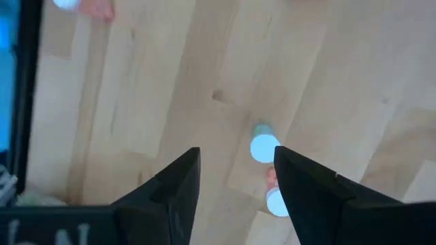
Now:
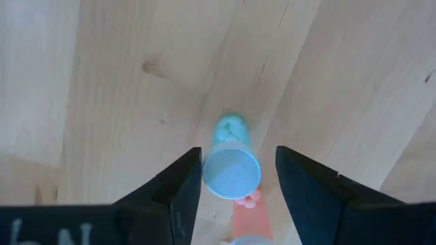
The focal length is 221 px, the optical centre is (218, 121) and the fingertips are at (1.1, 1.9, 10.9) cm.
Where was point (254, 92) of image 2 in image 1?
[278, 109]
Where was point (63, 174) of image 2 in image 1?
[157, 162]
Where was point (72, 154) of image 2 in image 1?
[164, 149]
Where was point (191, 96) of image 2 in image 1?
[240, 112]
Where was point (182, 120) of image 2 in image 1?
[233, 128]
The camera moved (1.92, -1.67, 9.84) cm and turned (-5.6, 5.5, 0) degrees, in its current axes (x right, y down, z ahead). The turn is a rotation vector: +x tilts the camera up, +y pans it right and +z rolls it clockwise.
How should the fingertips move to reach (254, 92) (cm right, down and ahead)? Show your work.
Match in image 1: (278, 109)
Lens distortion: small
With the camera's turn undone = (278, 109) rotated by (5.6, -5.5, 0) degrees = (256, 88)
Parallax in y = 88 - 92 = -4 px, too small to triangulate
Depth by eye ≈ 14.4 cm
Right of the camera = (x - centre x) * depth / focal length = (254 - 218) * 14.4 / 221 = 2.3 cm
Down from the camera = (y - centre y) * depth / focal length = (92 - 121) * 14.4 / 221 = -1.9 cm
Offset = (right, down, depth) - fingertips = (2.3, -1.9, 14.4) - (1.1, 1.9, 10.9) = (1.2, -3.8, 3.5) cm
Between the fingers? no
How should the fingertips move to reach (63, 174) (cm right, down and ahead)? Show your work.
Match in image 1: (157, 162)
Lens distortion: small
With the camera's turn undone = (157, 162) rotated by (5.6, -5.5, 0) degrees = (134, 141)
Parallax in x = 134 - 63 = 71 px
Pixels from centre = 134 - 218 = -84 px
Depth = (focal length * move right - pixels from centre * move ahead) / parallax = (221 * 1.92 - (-84) * 9.84) / 71 = (424.32 - (-826.56)) / 71 = 1250.88 / 71 = 17.6 cm
Right of the camera ≈ -12.5 cm
Down from the camera ≈ 4.3 cm
Offset = (right, down, depth) - fingertips = (-12.5, 4.3, 17.6) - (1.1, 1.9, 10.9) = (-13.6, 2.4, 6.7) cm
Between the fingers? no
